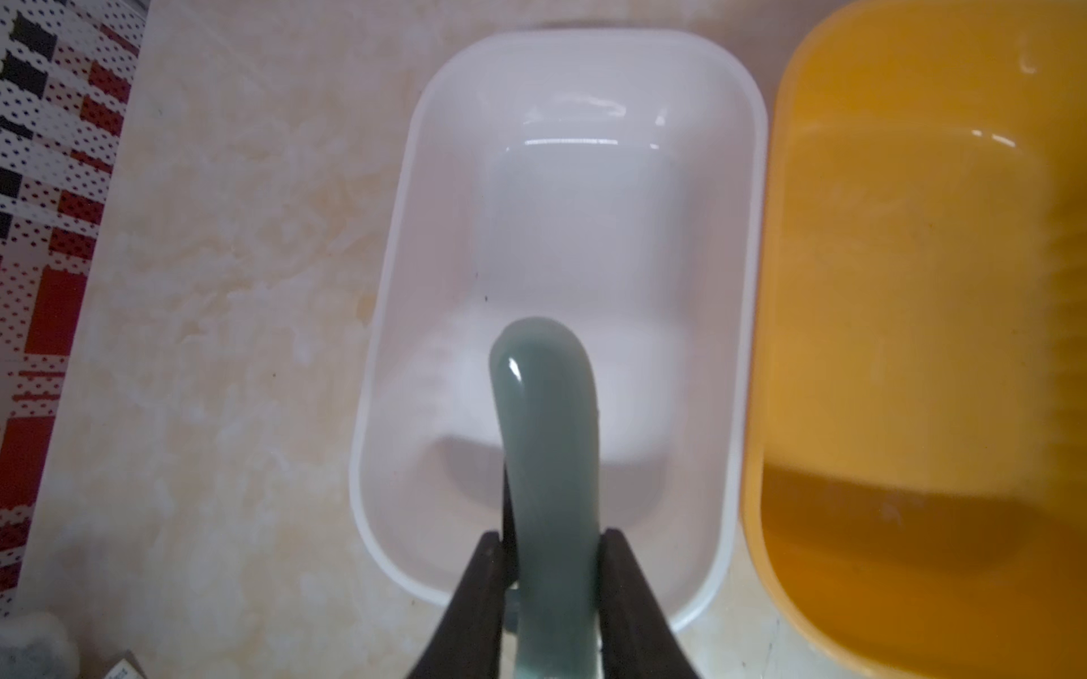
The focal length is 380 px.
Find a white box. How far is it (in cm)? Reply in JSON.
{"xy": [391, 264], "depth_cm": 17.6}
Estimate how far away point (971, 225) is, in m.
0.193
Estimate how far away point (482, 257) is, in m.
0.235
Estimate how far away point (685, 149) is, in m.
0.212
